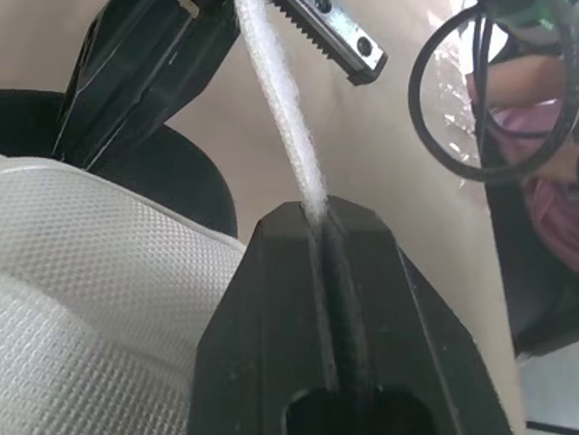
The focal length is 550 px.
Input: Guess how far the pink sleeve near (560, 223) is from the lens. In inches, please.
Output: 33.8 in.
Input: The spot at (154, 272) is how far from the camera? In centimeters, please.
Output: 10.3 cm.
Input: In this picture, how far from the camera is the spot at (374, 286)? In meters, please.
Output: 0.067 m.
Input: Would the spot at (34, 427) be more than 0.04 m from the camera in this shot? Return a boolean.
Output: True
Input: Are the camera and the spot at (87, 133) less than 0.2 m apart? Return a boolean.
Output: True
